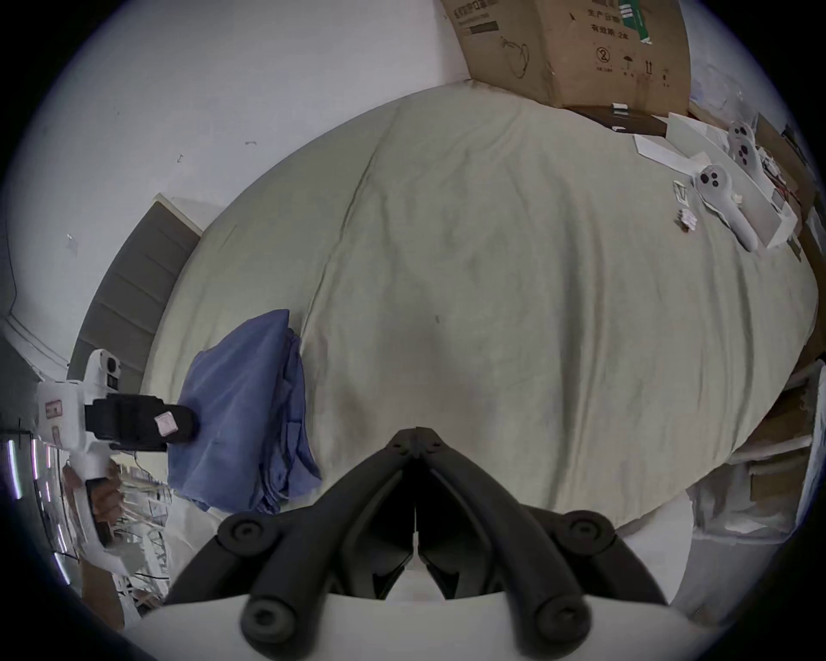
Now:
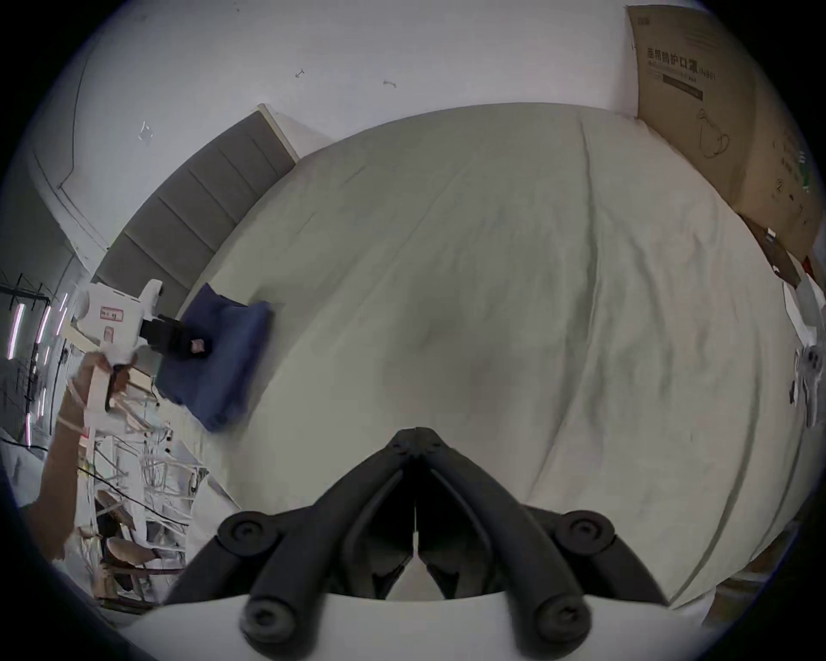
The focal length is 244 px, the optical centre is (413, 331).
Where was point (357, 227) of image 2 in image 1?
[225, 278]
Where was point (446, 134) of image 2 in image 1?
[289, 174]
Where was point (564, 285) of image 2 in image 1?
[318, 257]
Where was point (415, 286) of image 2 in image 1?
[245, 302]
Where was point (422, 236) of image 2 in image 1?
[253, 267]
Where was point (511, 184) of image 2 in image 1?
[310, 200]
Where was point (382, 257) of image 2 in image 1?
[233, 292]
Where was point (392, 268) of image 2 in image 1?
[237, 297]
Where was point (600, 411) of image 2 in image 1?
[330, 330]
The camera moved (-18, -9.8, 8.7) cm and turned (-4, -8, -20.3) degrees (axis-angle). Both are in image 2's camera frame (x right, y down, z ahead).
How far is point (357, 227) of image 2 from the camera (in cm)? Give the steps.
Same point in image 1: (225, 278)
Lens distortion: too large to triangulate
Depth by eye ≈ 35.5 cm
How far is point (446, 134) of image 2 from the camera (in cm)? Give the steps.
Same point in image 1: (289, 174)
Lens distortion: too large to triangulate
Depth by eye ≈ 48.2 cm
